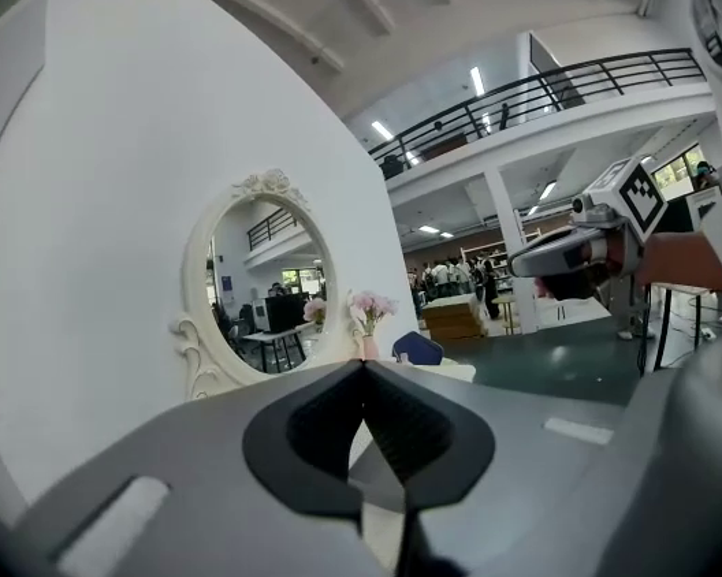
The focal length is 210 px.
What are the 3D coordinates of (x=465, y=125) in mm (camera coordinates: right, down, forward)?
(1704, -2577, 2497)

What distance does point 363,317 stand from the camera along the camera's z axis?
2.583 feet

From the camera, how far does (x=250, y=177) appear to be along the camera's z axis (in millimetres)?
531

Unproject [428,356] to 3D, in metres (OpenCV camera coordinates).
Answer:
(0.436, 0.445, 1.292)

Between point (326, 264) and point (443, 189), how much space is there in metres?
3.03

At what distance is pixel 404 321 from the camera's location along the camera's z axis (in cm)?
132.6

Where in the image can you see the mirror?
(261, 280)

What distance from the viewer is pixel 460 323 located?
3.15 metres

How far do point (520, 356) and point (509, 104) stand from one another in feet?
13.36

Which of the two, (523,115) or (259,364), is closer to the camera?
(259,364)

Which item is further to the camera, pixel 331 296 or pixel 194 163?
pixel 331 296

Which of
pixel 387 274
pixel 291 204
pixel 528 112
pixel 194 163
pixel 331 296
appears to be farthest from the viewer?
pixel 528 112

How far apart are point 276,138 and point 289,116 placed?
204 millimetres

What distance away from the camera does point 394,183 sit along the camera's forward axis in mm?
3210

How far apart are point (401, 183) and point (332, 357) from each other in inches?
126.42

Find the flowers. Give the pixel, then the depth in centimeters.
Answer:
(367, 309), 73.7 centimeters

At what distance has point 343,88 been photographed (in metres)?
3.08

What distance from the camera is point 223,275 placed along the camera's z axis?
502mm

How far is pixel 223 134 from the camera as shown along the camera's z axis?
0.47 metres
